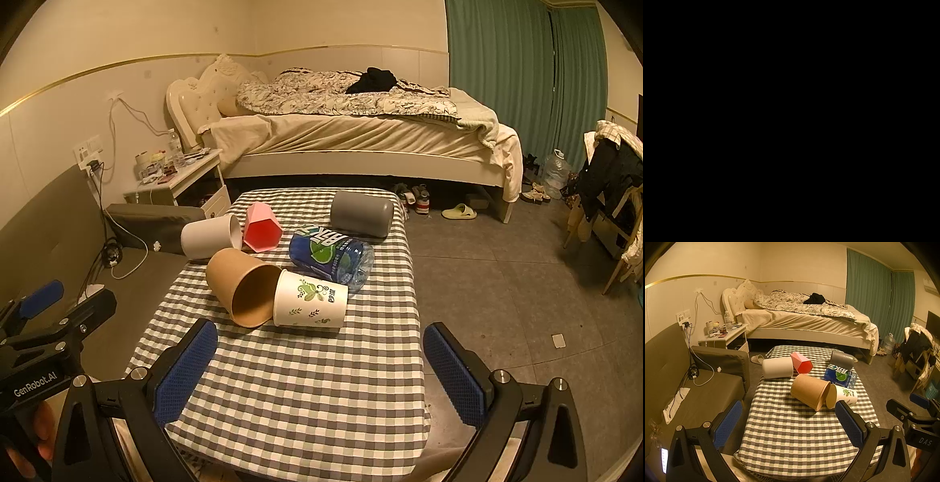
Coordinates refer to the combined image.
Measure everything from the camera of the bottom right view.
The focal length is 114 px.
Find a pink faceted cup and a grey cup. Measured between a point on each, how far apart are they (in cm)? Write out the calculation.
Pink faceted cup: pixel (801, 363), depth ≈ 39.0 cm
Grey cup: pixel (842, 357), depth ≈ 42.8 cm
Difference across the image ≈ 17.7 cm
Depth difference = 42.8 - 39.0 = 3.8 cm
Distance = sqrt(difference across the image^2 + depth difference^2) = sqrt(17.7^2 + 3.8^2) = 18.1 cm
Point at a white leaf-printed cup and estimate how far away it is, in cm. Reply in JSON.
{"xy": [841, 396], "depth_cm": 26.8}
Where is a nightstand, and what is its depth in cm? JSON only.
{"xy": [724, 338], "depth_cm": 85.3}
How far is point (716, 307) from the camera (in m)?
1.026
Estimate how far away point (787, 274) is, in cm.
195.2
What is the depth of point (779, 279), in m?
2.038
